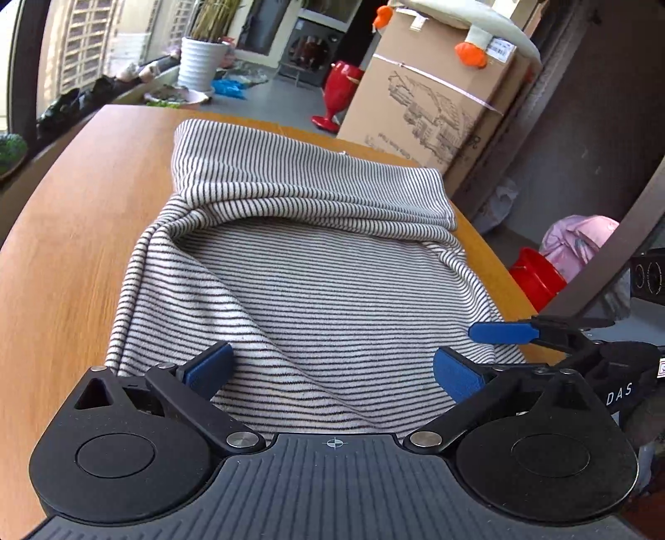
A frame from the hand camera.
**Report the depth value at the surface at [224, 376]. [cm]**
12.5 cm

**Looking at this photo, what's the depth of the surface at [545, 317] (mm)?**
222 mm

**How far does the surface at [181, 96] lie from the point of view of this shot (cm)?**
137.2 cm

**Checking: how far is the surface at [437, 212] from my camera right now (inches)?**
13.3 in

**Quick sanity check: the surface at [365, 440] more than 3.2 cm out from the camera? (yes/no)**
Yes

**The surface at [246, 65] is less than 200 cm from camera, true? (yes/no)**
No

